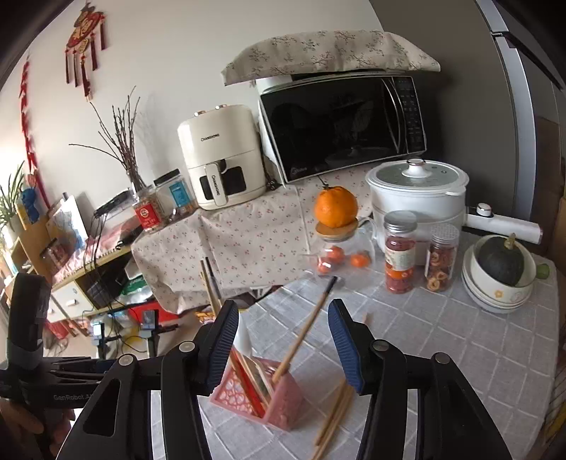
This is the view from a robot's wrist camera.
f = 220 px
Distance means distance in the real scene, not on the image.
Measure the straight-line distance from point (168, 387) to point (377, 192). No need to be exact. 429 mm.
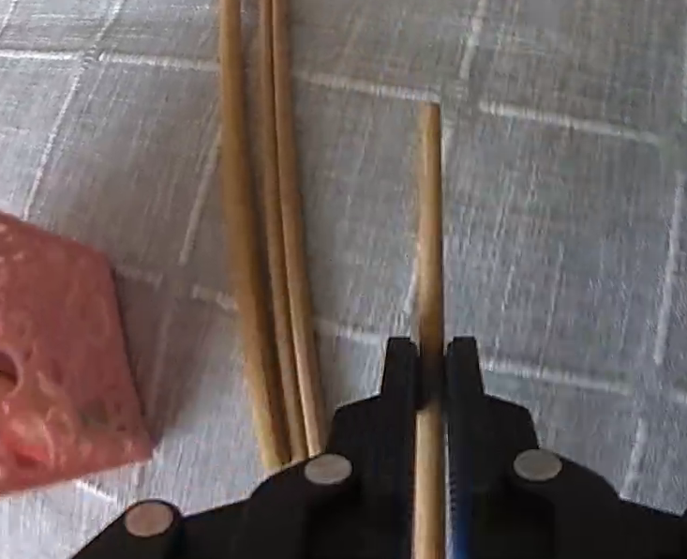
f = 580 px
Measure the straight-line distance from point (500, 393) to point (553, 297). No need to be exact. 29 mm.
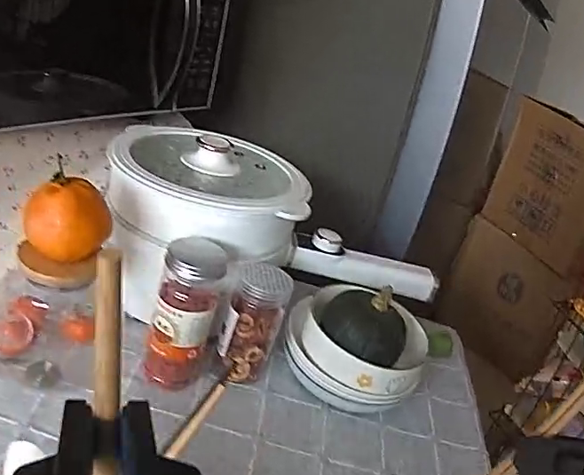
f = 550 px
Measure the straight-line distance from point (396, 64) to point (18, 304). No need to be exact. 652 mm.
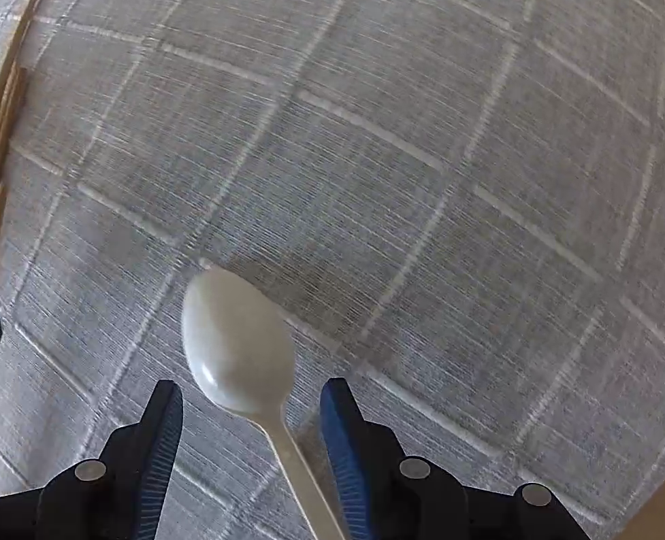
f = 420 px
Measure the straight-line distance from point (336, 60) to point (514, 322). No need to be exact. 113 mm.
